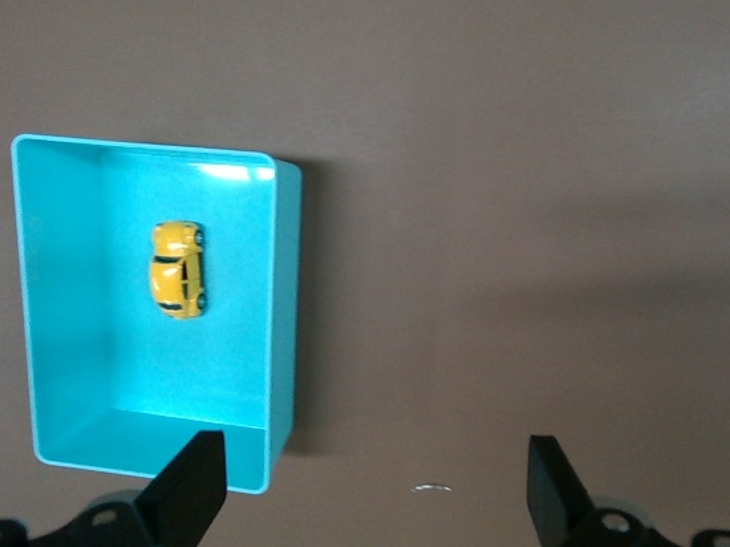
(1) Compared to the teal bin seen at (128, 380), which way vertically is the yellow beetle car in the image, down or up?
Solution: up
(2) hey, quick one: which side does the yellow beetle car need to scoot toward to be centred horizontally in the picture?
Solution: right
(3) which way must the teal bin seen at (128, 380) travel sideways to end up centred in the photo?
Solution: right
